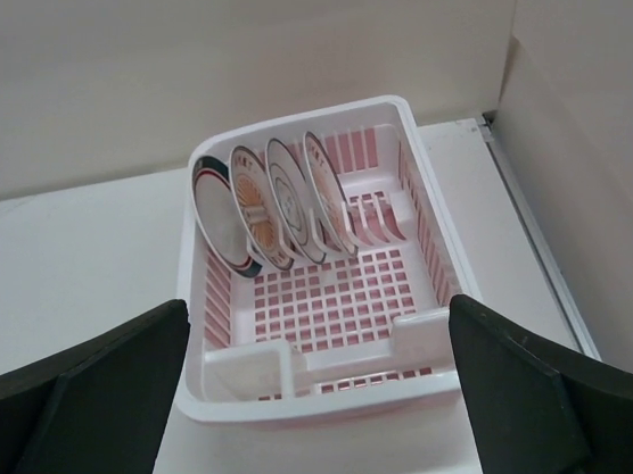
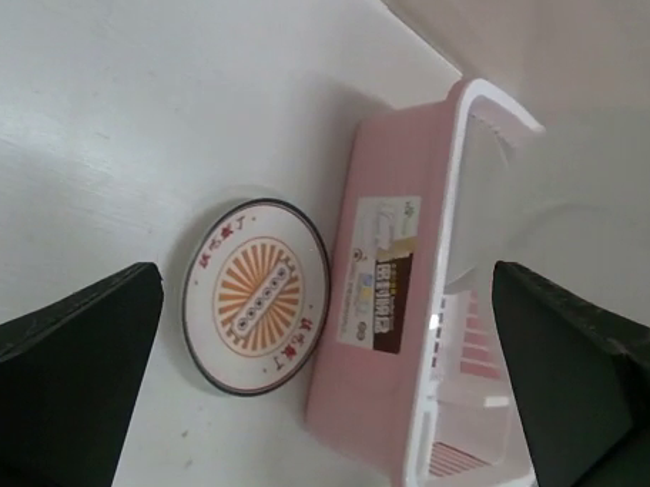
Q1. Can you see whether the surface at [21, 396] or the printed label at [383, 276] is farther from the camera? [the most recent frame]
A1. the printed label at [383, 276]

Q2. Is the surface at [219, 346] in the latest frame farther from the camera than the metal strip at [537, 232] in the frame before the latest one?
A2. no

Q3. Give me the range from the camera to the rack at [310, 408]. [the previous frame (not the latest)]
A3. 39.4 cm

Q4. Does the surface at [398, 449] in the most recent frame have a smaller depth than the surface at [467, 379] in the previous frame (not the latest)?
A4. no

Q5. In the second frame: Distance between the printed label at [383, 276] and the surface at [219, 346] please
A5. 16.6 cm

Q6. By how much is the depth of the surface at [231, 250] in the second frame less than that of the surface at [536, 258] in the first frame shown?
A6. 13.2 cm

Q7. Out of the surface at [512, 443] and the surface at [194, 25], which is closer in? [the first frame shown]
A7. the surface at [512, 443]

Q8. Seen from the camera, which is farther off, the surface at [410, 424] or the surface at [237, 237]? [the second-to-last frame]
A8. the surface at [237, 237]

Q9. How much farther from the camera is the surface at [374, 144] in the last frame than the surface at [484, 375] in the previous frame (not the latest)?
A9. 48.0 cm

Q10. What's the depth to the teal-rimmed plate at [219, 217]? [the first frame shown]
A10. 61.7 cm

